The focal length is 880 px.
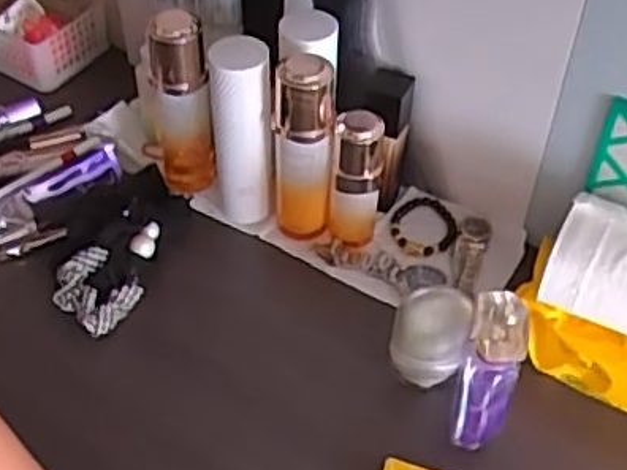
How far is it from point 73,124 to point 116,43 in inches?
4.95

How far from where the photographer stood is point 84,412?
635mm

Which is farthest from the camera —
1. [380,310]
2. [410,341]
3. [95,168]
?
[95,168]

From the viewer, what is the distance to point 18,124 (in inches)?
33.07

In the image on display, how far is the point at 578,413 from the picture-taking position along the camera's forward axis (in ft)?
2.088

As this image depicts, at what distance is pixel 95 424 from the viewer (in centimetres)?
62.9

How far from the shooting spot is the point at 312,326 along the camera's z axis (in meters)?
0.693

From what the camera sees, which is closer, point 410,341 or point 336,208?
point 410,341

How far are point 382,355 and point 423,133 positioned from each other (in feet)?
0.641

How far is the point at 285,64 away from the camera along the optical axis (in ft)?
2.133

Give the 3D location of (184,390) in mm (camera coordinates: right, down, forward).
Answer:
(-95, 114, 645)

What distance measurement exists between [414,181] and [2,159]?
37.5 centimetres

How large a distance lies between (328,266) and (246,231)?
0.081 meters

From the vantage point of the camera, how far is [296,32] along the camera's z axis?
0.682 metres

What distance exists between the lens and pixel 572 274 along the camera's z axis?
0.604 meters

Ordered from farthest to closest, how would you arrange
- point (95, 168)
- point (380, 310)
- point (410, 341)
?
1. point (95, 168)
2. point (380, 310)
3. point (410, 341)

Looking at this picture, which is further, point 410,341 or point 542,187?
point 542,187

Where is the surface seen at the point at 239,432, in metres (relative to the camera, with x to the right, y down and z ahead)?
(-0.052, 0.140, 0.621)

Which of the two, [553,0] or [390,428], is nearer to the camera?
[390,428]

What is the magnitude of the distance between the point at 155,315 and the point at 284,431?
0.144 m

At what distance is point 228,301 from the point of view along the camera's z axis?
0.710m

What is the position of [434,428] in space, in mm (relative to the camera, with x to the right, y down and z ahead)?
(85, 135, 621)

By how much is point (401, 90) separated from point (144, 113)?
0.263 meters
